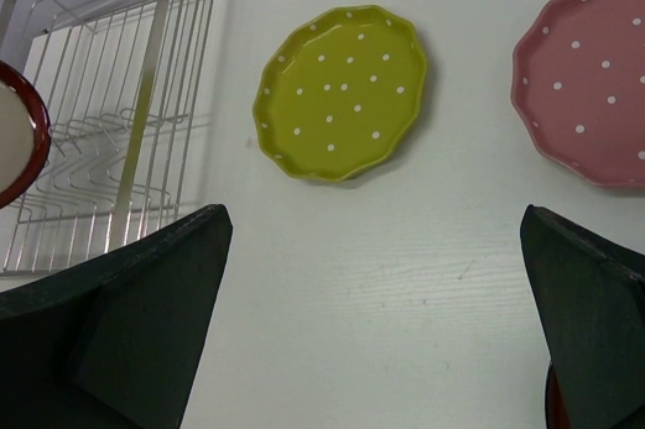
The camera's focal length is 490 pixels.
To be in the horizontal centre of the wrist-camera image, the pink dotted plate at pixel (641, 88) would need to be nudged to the left.
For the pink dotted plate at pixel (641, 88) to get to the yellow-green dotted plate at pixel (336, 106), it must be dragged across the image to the left.
